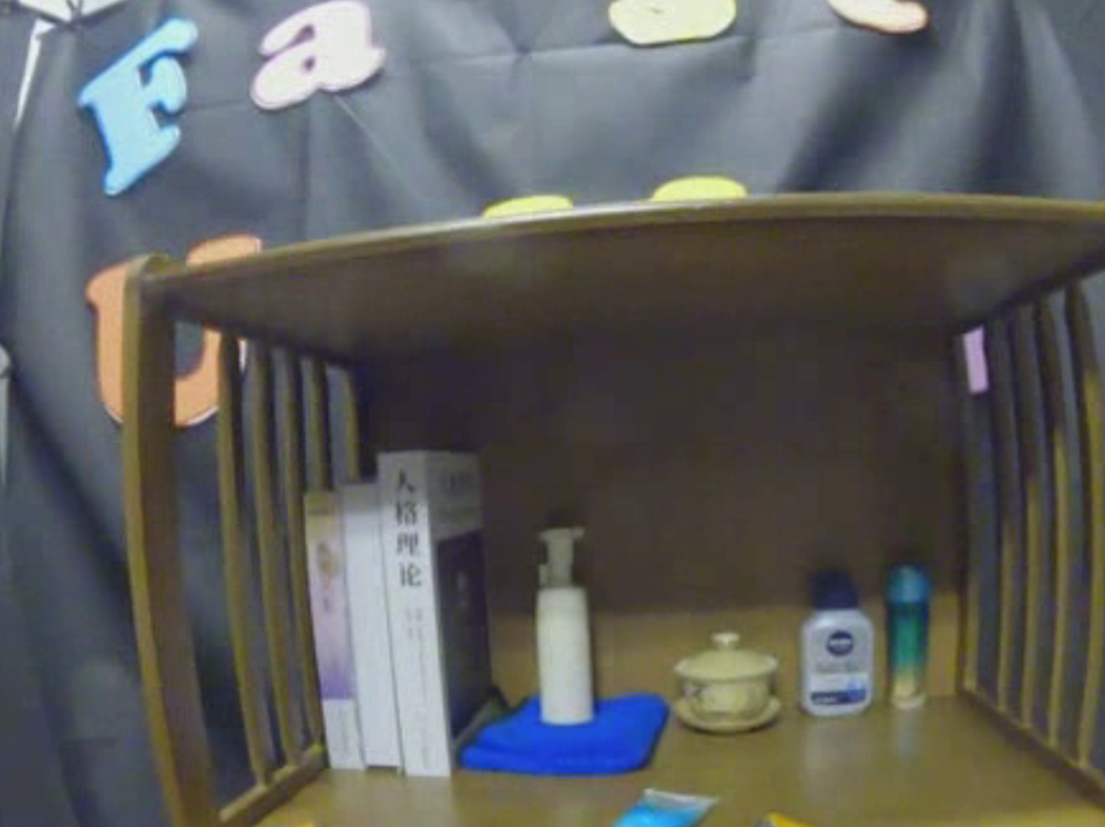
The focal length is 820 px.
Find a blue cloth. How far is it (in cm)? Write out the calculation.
Location: (538, 749)
Edge pixels: (477, 735), (660, 735)
Apparent size = 660 - 477 = 183 px
Physical size ≈ 14.1 cm
Depth = focal length * physical size / apparent size = 820 * 14.1 / 183 = 63.2 cm
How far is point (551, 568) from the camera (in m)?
0.687
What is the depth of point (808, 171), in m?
1.033
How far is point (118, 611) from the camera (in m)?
1.136
